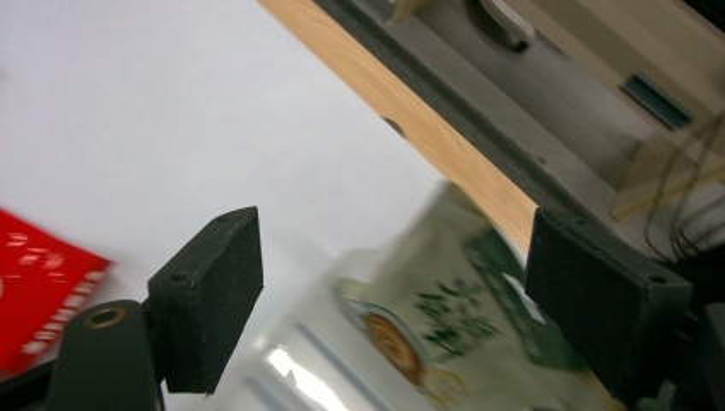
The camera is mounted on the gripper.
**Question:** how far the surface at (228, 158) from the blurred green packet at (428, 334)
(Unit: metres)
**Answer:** 0.221m

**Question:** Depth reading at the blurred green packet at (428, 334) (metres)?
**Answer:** 0.236m

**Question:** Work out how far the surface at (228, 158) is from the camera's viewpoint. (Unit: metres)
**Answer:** 0.326m

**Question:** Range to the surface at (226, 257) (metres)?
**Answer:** 0.079m

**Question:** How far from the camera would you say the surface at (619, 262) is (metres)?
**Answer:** 0.070m

